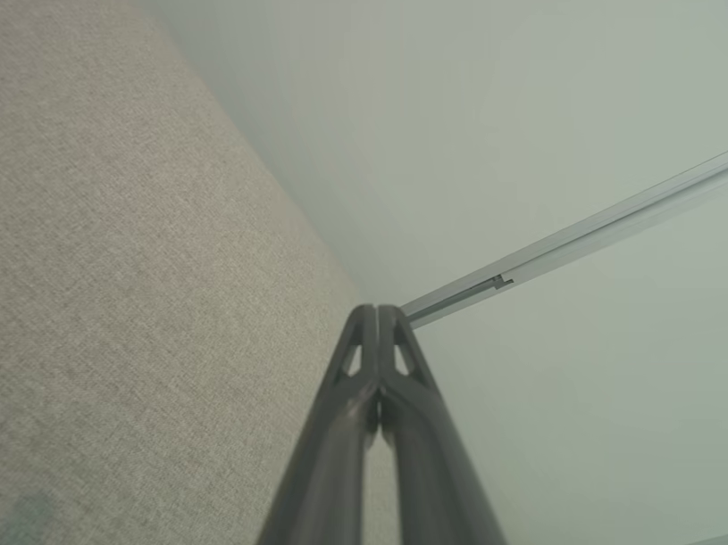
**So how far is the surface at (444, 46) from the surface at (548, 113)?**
about 7.4 inches

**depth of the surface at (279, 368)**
about 11.1 inches

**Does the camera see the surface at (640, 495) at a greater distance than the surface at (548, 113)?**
yes

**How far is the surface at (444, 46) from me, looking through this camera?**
about 24.7 inches

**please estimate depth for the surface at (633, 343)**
about 32.8 inches

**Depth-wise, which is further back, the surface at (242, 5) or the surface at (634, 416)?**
the surface at (634, 416)

